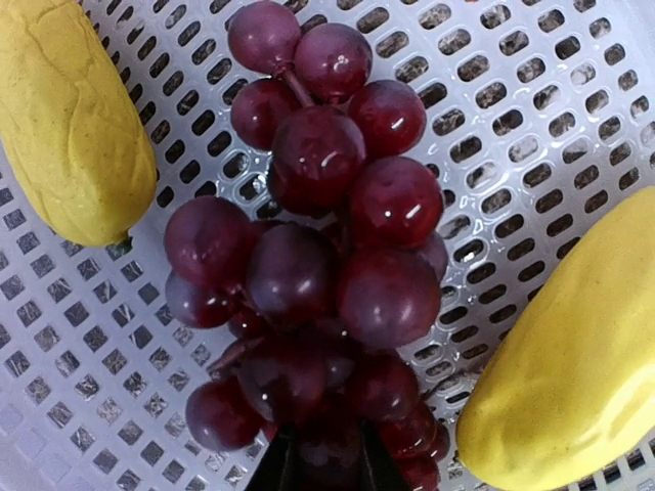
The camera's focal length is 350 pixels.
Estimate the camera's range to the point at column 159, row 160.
The image puts the point at column 159, row 160 at a depth of 11.7 centimeters.
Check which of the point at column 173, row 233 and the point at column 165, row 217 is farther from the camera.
Between the point at column 173, row 233 and the point at column 165, row 217, the object deeper in the scene is the point at column 165, row 217.
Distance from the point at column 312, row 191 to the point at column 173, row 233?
As the crow flies, the point at column 173, row 233 to the point at column 312, row 191 is 3.4 centimeters.
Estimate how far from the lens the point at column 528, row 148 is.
The range from the camera to the point at column 528, row 148 is 9.0 centimeters.
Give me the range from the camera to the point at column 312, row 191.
The z-distance from the camera to the point at column 312, row 191 is 7.4 centimeters.
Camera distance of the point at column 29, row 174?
The point at column 29, row 174 sits 7.5 centimeters from the camera.
